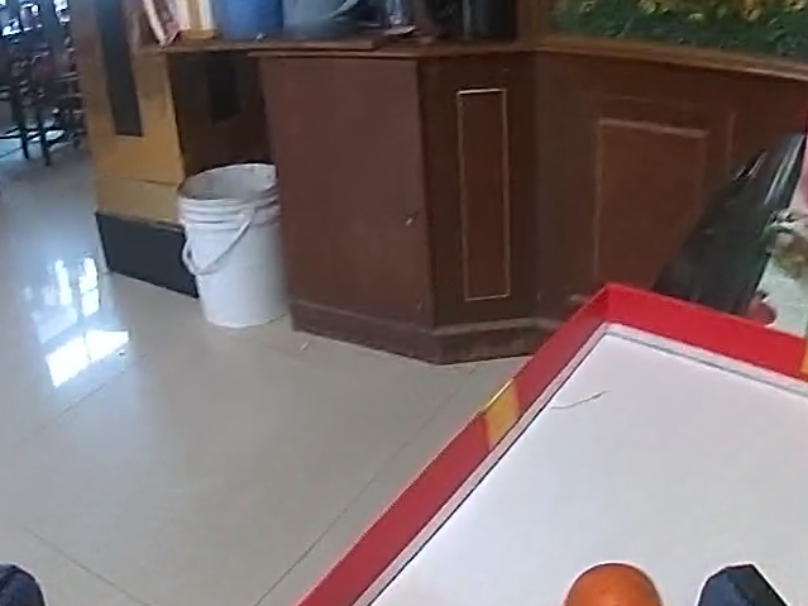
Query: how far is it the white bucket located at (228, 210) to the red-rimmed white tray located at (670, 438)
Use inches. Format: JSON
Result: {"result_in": 67}
